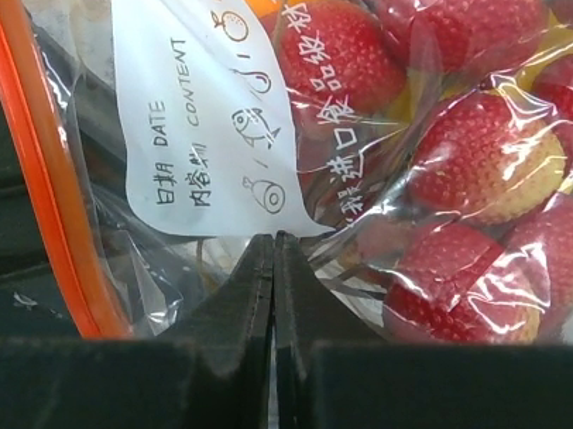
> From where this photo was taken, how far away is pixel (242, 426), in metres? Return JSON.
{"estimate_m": 0.054}
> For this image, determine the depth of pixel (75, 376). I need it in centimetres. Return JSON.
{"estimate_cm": 3.3}
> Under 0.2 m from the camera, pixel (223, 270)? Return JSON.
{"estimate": true}
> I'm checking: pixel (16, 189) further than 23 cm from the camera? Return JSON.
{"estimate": false}
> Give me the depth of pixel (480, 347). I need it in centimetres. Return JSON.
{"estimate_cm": 3.5}
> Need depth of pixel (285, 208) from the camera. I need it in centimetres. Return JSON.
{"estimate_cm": 15.4}
